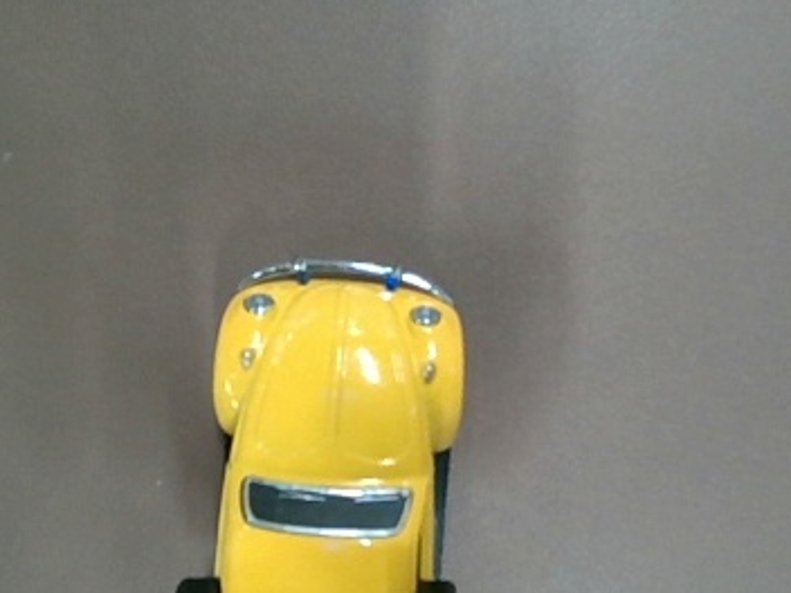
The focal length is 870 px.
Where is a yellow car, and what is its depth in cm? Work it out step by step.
Location: (340, 351)
Endpoints: (218, 535), (438, 536)
Size in pixels = √((438 − 218)² + (536 − 535)²) = 220 px
Real size ≈ 4.0 cm
Distance = focal length × real size ÷ size in pixels = 870 × 4.0 ÷ 220 = 15.8 cm
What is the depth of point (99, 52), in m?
0.171
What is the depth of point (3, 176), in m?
0.175
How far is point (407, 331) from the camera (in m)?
0.162
